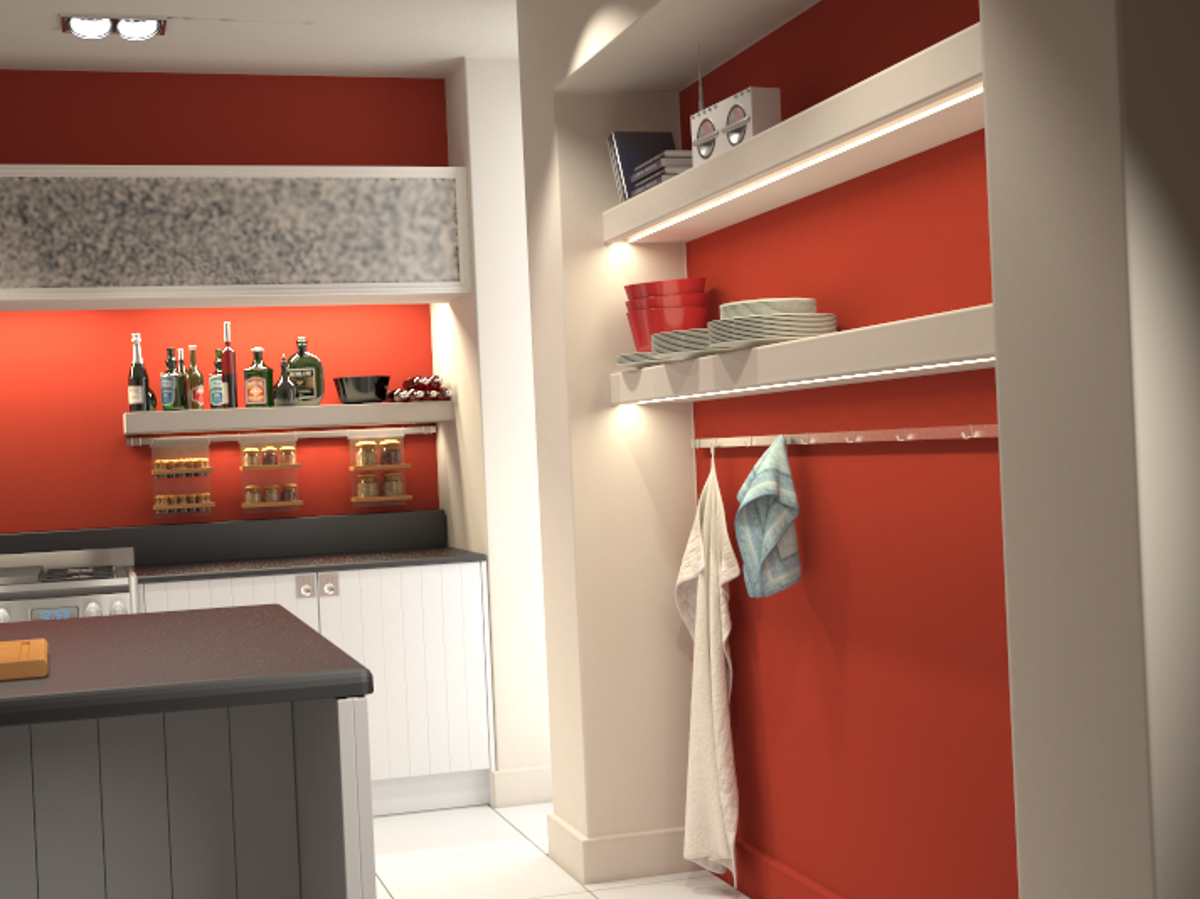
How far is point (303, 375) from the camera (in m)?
6.414
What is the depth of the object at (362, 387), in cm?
651.9
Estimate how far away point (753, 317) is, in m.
3.983
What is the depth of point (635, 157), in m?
4.726
